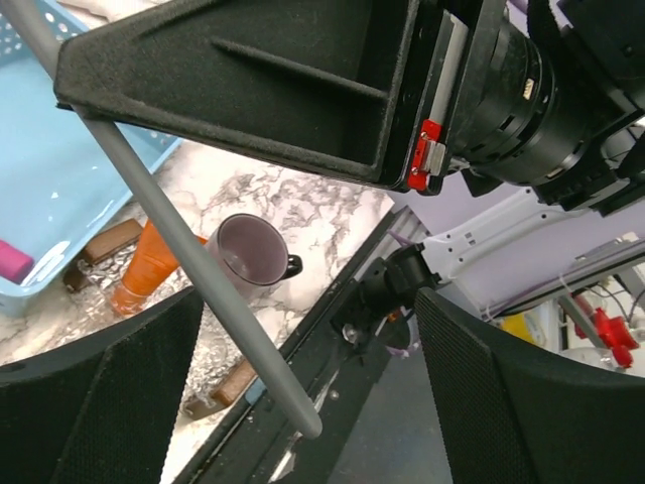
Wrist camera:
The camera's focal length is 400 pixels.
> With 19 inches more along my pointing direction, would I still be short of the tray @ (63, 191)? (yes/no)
no
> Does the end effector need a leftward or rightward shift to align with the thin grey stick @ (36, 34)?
left
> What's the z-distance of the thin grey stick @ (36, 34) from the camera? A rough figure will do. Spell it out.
three inches
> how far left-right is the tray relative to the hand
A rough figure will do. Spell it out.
left: eleven inches
